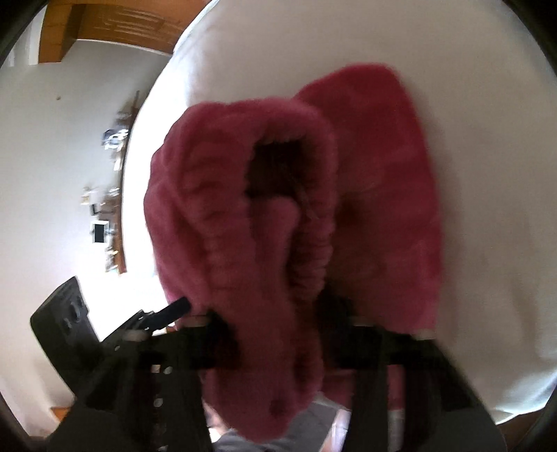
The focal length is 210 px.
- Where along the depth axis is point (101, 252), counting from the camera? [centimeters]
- approx. 165.7cm
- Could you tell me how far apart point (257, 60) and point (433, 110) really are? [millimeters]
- approx. 197mm
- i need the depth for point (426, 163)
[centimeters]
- approx. 10.4cm
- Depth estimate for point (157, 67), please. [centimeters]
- approx. 225.1cm
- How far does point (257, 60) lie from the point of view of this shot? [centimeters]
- approx. 19.3cm
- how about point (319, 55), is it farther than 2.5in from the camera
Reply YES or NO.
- YES
